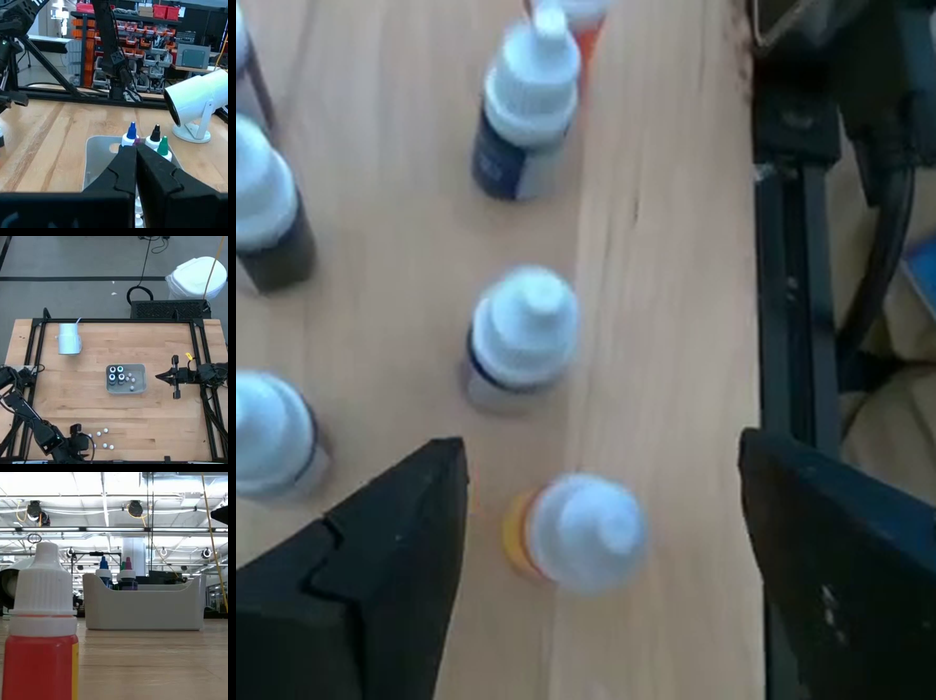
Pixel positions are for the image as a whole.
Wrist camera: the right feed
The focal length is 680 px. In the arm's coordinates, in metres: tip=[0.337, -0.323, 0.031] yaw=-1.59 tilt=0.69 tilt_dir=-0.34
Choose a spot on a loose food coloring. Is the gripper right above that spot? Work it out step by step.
Loose food coloring: at (247, 196)
Spot straight below the gripper: (546, 471)
Gap right in the picture ~ -0.057 m
Gap up in the picture ~ 0.037 m
Picture right, in the arm's axes = (cos(yaw), sin(yaw)) = (cos(-1.59), sin(-1.59)) = (-0.019, -1.000)
Picture up, in the arm's axes = (-sin(yaw), cos(yaw)) = (1.000, -0.019)
Move = gap right * picture right + gap up * picture up = -0.057 * (-0.019, -1.000) + 0.037 * (1.000, -0.019) = (0.038, 0.056) m
New position = tip + move = (0.337, -0.323) + (0.038, 0.056) = (0.375, -0.267) m
Length of the move = sqrt(0.038**2 + 0.056**2) = 0.068 m
Lined up (within 0.02 m)? 0.068 >= 0.02, so no
